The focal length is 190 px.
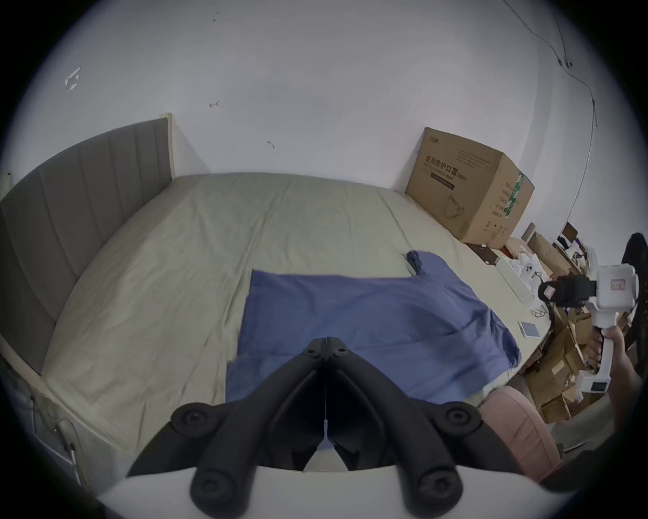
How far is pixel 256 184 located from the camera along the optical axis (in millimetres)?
819

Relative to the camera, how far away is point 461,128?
0.936 metres

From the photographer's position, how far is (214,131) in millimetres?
765

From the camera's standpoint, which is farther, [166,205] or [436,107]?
[436,107]

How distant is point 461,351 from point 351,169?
1.078m

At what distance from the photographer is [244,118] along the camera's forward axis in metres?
0.763

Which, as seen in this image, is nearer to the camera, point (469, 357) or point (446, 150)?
point (469, 357)

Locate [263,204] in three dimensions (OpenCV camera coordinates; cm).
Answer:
(-22.1, -20.4, 66.3)

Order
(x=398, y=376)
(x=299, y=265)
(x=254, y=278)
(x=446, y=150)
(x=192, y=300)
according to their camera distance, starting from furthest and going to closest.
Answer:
(x=446, y=150), (x=299, y=265), (x=254, y=278), (x=192, y=300), (x=398, y=376)

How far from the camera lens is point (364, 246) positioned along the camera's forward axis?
1.855 ft

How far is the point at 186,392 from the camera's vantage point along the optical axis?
19.5 cm

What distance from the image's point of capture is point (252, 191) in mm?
747

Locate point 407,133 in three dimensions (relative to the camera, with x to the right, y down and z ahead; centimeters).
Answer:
(52.5, -79.8, 95.9)

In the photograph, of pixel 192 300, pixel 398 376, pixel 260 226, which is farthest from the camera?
pixel 260 226

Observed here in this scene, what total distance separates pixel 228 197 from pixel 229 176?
1.008ft

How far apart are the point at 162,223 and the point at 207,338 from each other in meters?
0.464

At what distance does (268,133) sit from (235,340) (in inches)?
39.35

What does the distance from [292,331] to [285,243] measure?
26.1 cm

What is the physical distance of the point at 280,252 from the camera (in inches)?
18.58

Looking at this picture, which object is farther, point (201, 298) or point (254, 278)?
point (254, 278)

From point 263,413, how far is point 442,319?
44.9 centimetres

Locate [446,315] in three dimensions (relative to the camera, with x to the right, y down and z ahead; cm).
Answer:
(29.1, 13.0, 38.7)

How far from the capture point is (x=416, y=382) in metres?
0.266
